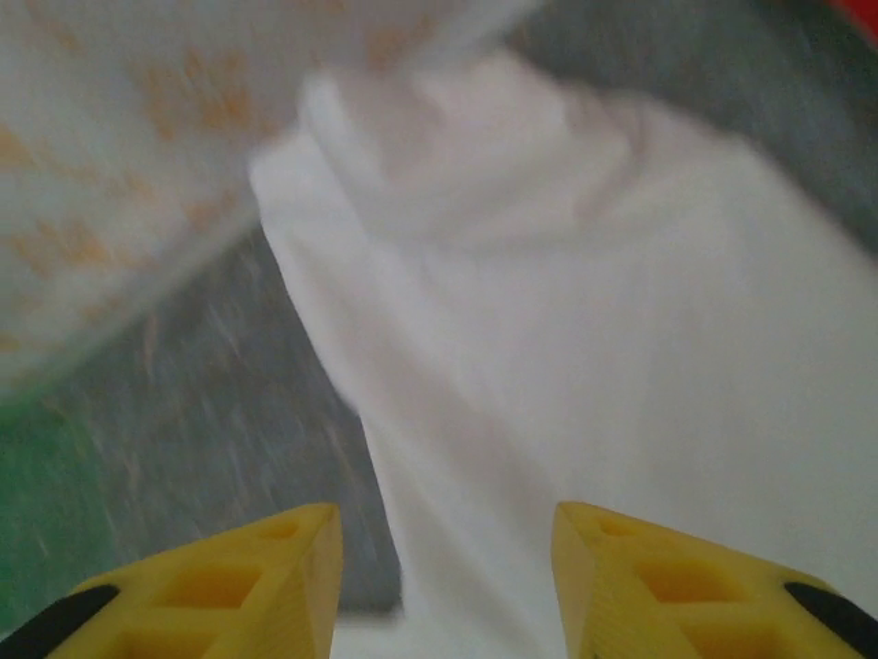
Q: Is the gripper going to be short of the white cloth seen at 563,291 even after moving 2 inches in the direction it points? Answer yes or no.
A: Yes
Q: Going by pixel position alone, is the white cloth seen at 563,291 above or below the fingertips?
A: Above
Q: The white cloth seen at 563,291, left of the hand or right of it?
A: Right
